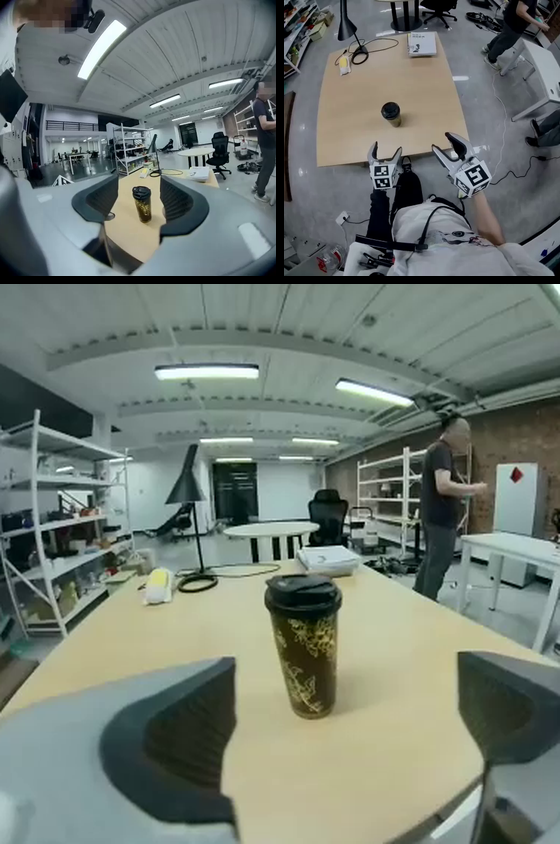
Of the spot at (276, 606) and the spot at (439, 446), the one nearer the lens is the spot at (276, 606).
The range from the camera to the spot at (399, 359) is 6 feet.
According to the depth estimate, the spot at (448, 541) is 4 feet from the camera.
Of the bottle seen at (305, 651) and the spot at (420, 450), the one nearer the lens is the bottle seen at (305, 651).
